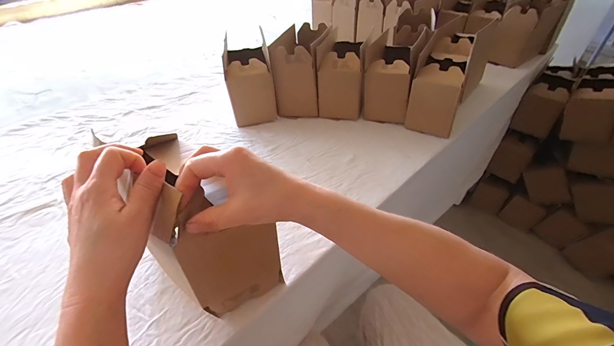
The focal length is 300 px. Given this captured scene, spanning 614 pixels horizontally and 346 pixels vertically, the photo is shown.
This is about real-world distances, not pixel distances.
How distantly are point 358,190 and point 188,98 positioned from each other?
61.2cm

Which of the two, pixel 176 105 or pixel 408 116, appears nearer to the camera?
pixel 408 116

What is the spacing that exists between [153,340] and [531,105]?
4.254ft

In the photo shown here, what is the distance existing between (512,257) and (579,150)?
0.534 meters

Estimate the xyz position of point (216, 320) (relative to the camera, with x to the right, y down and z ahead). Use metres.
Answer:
(-0.123, 0.200, 0.404)

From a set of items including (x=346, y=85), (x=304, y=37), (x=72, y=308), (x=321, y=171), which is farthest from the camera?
(x=304, y=37)

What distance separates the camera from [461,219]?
1444mm

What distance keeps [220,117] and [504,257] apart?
1.344 metres

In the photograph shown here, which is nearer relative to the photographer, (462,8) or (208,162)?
(208,162)

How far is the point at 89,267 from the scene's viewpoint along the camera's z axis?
22.7 centimetres

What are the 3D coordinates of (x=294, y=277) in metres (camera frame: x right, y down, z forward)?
(-0.019, 0.159, 0.454)

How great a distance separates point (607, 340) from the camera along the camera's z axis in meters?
0.210

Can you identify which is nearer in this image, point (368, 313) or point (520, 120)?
point (368, 313)

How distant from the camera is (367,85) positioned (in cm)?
74.3

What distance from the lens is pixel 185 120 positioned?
0.804 meters

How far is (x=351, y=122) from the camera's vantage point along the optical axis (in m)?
0.787

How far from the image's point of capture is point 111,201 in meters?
0.255

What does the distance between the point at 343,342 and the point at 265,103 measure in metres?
0.832

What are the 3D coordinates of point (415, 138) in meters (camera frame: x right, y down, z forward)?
(0.266, -0.084, 0.727)

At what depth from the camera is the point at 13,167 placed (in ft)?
2.175

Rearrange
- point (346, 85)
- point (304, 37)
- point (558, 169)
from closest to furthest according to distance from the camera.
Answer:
point (346, 85)
point (304, 37)
point (558, 169)

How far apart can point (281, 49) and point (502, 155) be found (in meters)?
0.980

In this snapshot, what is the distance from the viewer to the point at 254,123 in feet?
2.575
